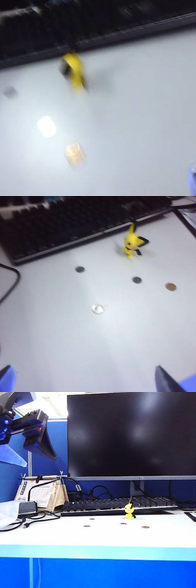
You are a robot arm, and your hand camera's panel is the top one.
Input: What's the grasp width for the coin seen at column 75, row 155 in millimeters? No need to be exact.
Output: Just about 21 mm.
Input: How far away does the coin seen at column 75, row 155 sit from the point where this was shot in millimeters? No need to be exact.
Output: About 328 mm from the camera.
